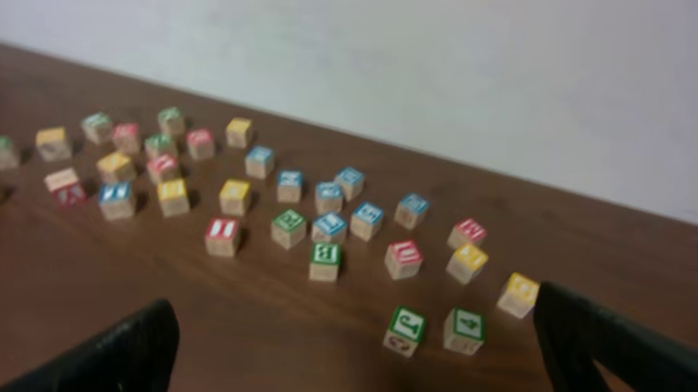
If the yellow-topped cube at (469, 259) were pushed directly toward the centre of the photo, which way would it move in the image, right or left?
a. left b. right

a

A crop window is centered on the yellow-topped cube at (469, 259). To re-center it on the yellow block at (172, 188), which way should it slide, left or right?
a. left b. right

a

